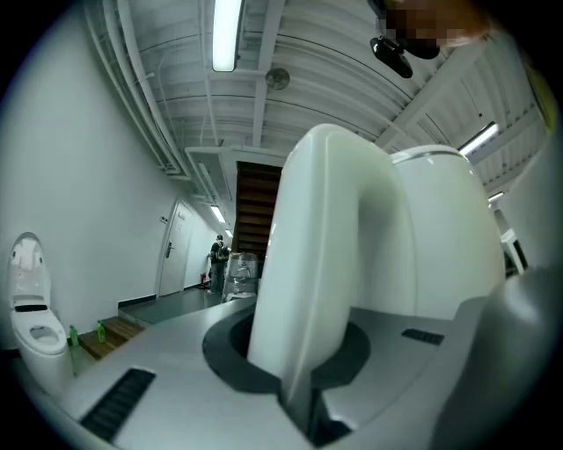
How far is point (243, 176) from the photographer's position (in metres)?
2.308

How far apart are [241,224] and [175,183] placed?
1724mm

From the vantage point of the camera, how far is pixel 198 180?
2.472 meters

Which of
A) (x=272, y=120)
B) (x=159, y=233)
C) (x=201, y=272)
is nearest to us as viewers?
(x=272, y=120)

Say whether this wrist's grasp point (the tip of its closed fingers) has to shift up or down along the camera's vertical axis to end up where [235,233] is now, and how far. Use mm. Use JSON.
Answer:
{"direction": "down", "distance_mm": 140}

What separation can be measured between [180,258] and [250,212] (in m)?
2.151

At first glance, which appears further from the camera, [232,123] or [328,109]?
[232,123]

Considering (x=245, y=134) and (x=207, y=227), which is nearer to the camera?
(x=245, y=134)

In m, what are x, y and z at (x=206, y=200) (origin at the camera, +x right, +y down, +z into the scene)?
(-1.972, -0.646, 3.174)

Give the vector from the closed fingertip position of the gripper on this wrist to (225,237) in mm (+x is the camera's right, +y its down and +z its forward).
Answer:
(-2052, 398, 4509)

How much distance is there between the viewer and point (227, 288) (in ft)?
6.683

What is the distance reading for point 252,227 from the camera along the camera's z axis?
10.120 feet

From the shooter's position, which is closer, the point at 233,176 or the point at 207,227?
the point at 233,176

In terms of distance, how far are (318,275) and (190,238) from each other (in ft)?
13.366

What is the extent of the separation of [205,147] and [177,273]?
2885 mm

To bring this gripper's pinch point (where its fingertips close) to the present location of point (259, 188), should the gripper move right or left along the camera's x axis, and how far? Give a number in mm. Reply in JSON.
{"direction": "left", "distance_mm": 413}

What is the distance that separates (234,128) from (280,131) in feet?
2.172

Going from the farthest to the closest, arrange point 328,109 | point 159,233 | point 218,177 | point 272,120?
1. point 218,177
2. point 159,233
3. point 272,120
4. point 328,109

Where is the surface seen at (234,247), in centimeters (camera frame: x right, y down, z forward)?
(-118.6, 55.5, 320.6)

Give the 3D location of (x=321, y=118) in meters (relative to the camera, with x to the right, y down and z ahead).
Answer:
(0.525, -1.419, 1.431)

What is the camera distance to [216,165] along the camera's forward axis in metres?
2.287

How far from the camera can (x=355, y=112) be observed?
126.1cm

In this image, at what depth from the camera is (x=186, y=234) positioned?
2.985 meters

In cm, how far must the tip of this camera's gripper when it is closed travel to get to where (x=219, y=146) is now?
214.1

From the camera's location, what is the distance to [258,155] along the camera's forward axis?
178.4cm

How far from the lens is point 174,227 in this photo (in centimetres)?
246.3

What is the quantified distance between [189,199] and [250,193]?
1.802m
